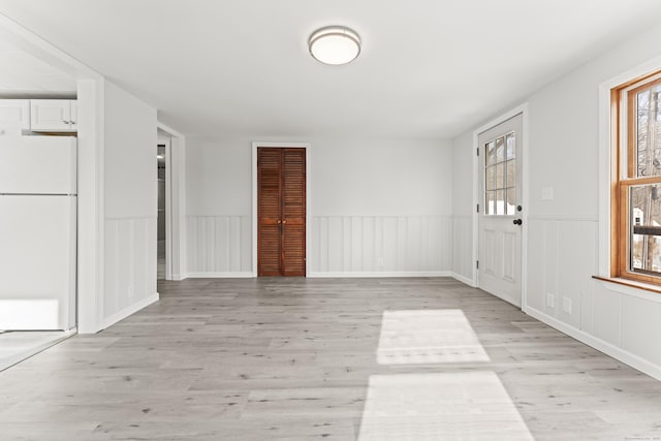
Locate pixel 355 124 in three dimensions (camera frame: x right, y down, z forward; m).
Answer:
(0.35, -1.32, 4.55)

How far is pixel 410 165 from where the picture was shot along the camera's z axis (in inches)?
216

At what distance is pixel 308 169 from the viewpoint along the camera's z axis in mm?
5363

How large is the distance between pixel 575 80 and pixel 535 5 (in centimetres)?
122

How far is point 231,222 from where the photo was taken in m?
5.34

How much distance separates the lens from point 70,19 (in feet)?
6.81

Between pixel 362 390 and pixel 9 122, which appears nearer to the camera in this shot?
pixel 362 390

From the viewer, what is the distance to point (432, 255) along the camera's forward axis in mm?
5500

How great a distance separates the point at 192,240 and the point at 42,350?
9.57 feet

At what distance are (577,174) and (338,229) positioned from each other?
11.0 ft

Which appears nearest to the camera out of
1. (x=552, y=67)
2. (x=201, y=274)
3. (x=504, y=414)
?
(x=504, y=414)

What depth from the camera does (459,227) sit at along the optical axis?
5250mm

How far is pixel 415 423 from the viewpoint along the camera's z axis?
1.63 meters

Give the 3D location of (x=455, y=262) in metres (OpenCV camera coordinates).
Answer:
(2.03, 0.68, 5.35)

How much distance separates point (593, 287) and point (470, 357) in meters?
1.16

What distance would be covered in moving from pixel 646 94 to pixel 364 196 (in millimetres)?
3601

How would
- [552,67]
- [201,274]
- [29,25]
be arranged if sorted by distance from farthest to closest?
[201,274]
[552,67]
[29,25]

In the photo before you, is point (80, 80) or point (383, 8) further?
point (80, 80)

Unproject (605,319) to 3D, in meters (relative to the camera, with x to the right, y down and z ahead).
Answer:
(2.04, 0.74, 2.46)

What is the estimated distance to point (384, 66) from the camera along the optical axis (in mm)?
2725

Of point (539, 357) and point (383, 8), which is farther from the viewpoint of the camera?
point (539, 357)

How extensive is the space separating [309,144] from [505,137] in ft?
9.27

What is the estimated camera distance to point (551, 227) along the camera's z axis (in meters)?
3.06
